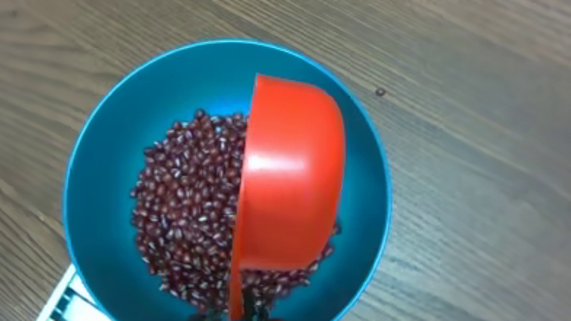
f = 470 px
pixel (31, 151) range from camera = 34.6 centimeters.
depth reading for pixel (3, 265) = 32.5 centimeters.
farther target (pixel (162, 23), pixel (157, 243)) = Pixel (162, 23).
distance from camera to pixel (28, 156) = 34.5 centimeters.
